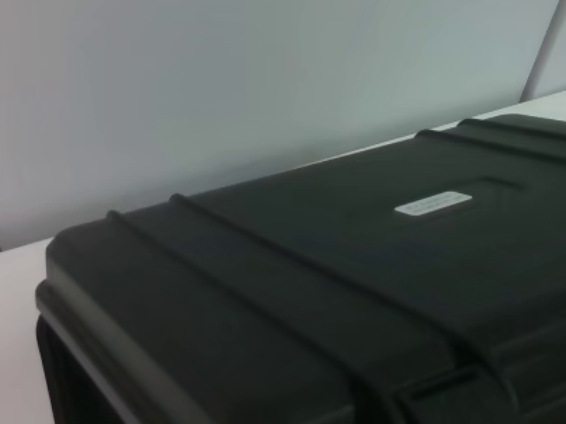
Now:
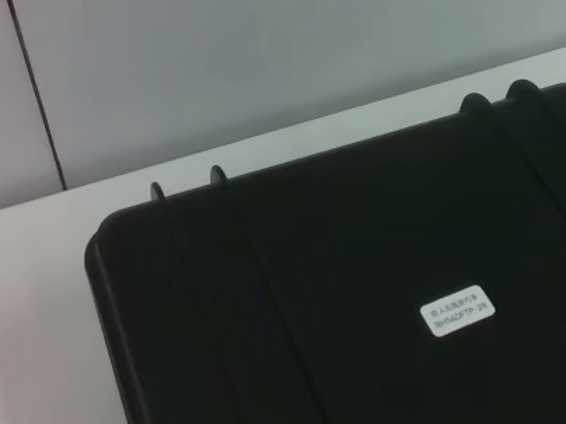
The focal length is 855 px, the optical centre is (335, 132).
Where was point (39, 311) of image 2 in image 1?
out of view
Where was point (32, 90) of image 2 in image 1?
out of view
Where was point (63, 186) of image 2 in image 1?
out of view
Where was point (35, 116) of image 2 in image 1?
out of view
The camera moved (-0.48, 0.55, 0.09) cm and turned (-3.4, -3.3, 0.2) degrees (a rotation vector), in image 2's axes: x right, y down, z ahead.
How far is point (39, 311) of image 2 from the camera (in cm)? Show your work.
Match in image 1: out of view, so can't triangulate
Estimated depth ~ 47.4 cm
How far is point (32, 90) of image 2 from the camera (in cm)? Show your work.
Match in image 1: out of view, so can't triangulate
Estimated depth ~ 47.2 cm
